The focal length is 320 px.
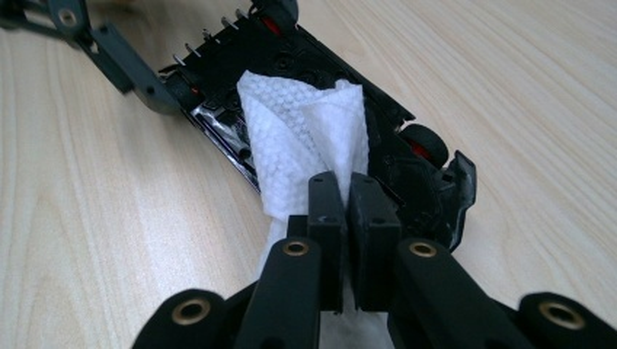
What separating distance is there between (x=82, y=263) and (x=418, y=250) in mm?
132

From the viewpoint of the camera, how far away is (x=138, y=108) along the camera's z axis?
0.173 m

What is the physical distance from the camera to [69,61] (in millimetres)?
192

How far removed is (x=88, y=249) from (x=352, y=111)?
0.122 metres

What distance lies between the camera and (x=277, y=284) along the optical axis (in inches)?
2.25

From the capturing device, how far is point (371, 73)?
19.4 cm

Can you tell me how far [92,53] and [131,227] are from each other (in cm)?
7.3

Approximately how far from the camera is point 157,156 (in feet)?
0.515

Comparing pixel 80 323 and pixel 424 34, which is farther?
pixel 424 34

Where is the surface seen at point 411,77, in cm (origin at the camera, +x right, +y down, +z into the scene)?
(6.3, -5.9, 19.3)

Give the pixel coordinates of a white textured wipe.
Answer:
[291,146]

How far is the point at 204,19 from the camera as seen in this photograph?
0.716 feet

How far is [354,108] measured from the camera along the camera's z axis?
0.095 m

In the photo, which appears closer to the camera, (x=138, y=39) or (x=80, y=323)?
(x=80, y=323)

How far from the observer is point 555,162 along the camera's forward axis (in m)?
0.162

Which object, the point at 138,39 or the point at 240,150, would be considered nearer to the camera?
the point at 240,150

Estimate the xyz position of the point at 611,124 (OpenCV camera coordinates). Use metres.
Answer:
(0.171, -0.028, 0.177)

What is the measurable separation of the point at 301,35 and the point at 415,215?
0.324ft
